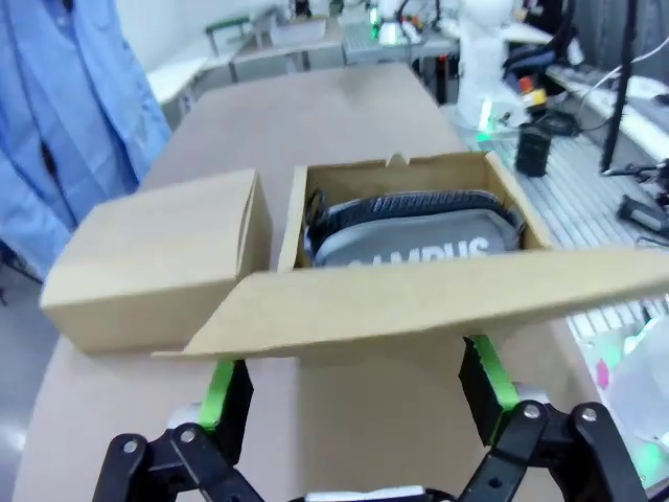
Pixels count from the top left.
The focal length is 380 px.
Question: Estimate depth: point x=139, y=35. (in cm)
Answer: It's roughly 224 centimeters from the lens.

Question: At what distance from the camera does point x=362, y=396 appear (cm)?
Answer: Depth: 31 centimeters.

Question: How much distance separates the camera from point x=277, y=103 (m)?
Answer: That's 0.84 meters.

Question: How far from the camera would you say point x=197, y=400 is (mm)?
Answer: It's 323 millimeters away.

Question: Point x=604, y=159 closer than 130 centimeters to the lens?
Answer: Yes

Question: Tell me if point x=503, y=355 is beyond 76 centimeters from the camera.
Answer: No

